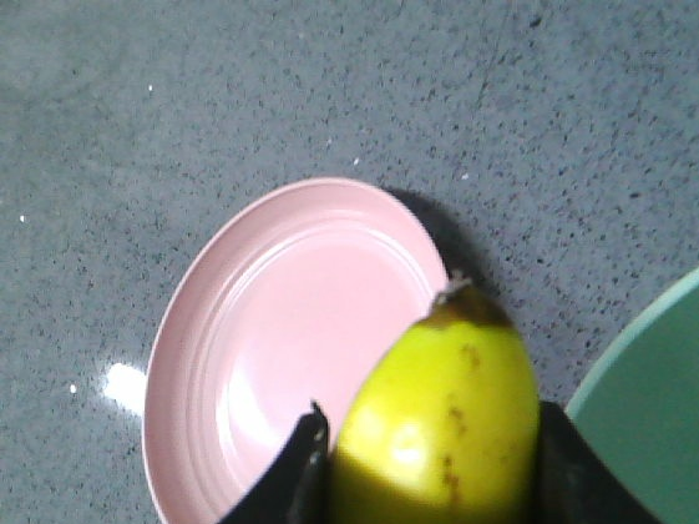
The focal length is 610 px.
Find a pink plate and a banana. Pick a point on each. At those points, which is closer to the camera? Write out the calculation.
Pink plate: at (289, 306), depth ~ 34.1 cm
Banana: at (432, 456), depth ~ 8.6 cm
Comparison: 8.6 < 34.1
Closer: banana
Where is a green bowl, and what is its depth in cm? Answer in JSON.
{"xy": [685, 406], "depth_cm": 17.4}
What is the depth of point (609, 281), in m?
0.255
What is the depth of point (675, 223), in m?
0.249
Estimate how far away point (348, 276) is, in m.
0.324
